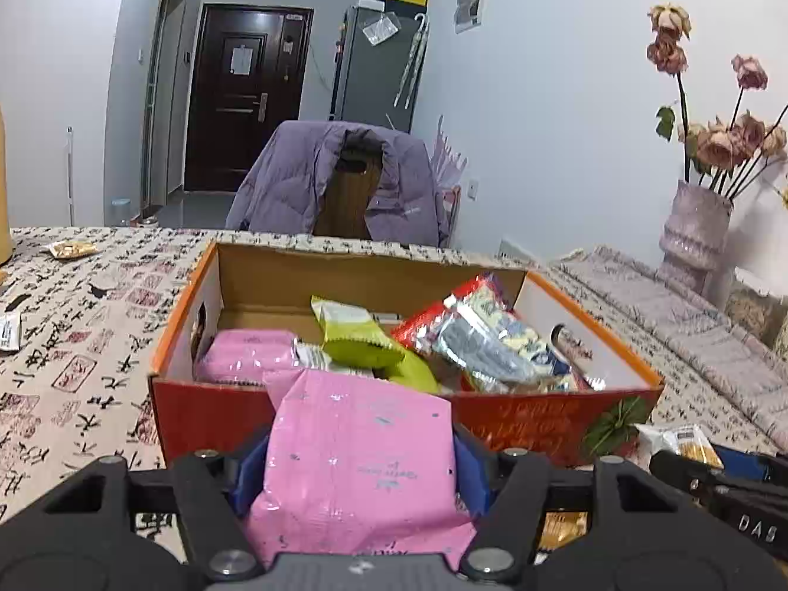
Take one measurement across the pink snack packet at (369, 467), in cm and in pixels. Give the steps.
Real size ≈ 5.4 cm
Edge pixels: (264, 464), (456, 470)
Size in the image = √((456 − 264)² + (470 − 464)²) = 192 px
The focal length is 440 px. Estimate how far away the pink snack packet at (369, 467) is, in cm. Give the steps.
Distance = focal length × real size ÷ size in the image = 440 × 5.4 ÷ 192 = 12.4 cm
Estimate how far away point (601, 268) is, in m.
0.790
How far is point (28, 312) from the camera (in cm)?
35.1
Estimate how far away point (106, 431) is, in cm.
24.4
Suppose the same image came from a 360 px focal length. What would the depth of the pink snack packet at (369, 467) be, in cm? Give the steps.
Distance = focal length × real size ÷ size in the image = 360 × 5.4 ÷ 192 = 10.1 cm
